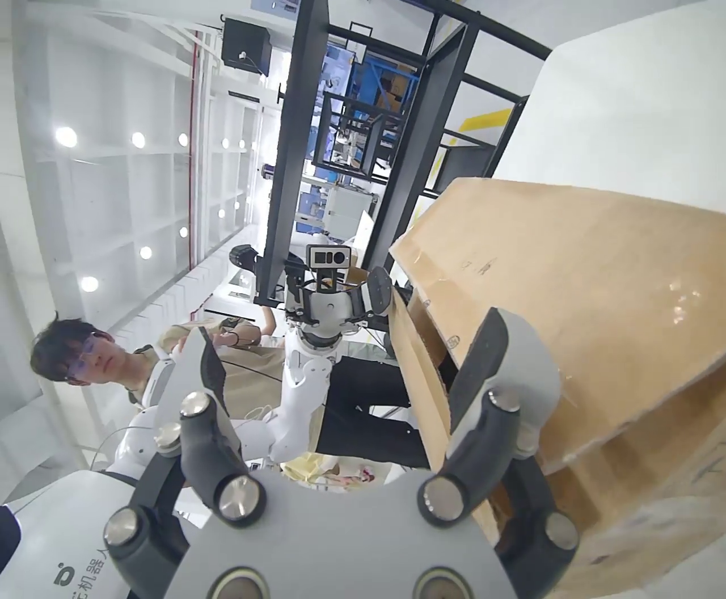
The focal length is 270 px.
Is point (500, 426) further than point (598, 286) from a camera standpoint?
No

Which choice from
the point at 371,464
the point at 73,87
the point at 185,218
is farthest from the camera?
the point at 185,218

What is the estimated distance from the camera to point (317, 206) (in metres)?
3.428

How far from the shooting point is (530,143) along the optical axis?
1.456 ft

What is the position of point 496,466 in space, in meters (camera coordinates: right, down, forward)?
(0.035, 0.040, 0.065)

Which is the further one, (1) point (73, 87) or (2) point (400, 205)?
(1) point (73, 87)

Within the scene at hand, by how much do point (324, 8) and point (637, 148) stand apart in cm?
69.5

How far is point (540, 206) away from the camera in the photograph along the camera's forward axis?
0.170 m

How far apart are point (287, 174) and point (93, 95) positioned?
3819mm

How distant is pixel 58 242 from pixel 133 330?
1465 millimetres

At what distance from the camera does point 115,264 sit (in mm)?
3586

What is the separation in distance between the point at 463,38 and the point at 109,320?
485.3cm

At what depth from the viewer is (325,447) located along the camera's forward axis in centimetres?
76.7

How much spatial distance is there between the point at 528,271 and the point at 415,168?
606 millimetres

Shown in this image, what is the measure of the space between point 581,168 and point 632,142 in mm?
65

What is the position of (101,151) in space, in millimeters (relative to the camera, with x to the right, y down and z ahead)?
(-2837, -1712, 2921)

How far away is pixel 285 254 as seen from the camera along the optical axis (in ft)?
3.019

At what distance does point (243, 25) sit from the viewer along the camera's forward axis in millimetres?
2525

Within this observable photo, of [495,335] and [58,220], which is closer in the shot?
[495,335]

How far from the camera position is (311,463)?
118.8cm

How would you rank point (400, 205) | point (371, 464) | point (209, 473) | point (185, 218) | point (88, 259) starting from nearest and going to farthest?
point (209, 473) < point (400, 205) < point (371, 464) < point (88, 259) < point (185, 218)

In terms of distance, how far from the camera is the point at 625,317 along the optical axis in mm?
102

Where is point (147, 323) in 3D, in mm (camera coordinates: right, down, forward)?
(-2953, 331, 3928)
